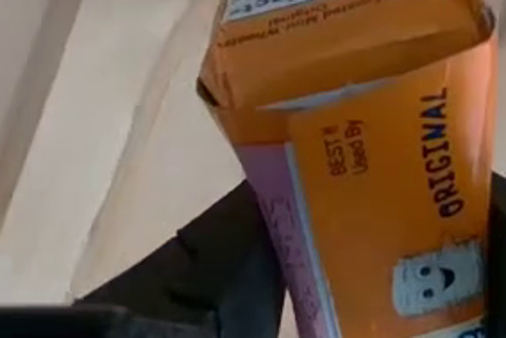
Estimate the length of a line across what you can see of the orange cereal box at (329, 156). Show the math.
True size ≈ 3.5 cm
Opposite edges: (239, 158), (493, 155)
Size in the image = √((493 - 239)² + (158 - 155)²) = 254 px
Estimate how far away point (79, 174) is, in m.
0.25
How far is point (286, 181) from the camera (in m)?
0.07
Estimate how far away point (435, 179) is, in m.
0.08
